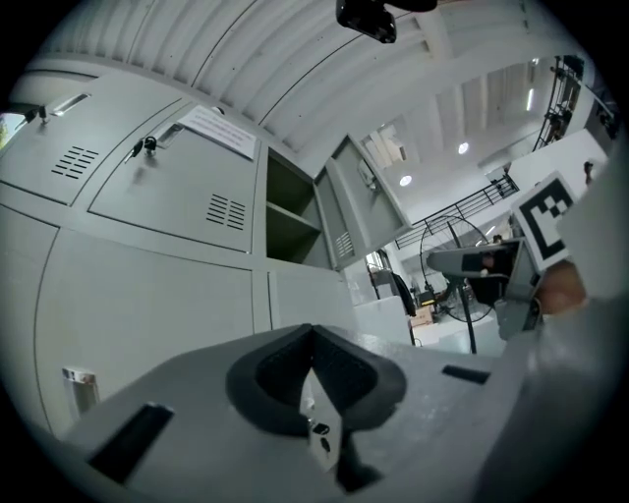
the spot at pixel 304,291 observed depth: 12.0 in
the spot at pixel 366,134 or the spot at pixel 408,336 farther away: the spot at pixel 366,134
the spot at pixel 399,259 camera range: 214.8 in
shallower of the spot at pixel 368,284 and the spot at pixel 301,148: the spot at pixel 368,284
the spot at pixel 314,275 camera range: 13.9 in
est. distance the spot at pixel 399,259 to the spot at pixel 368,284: 220.7 in
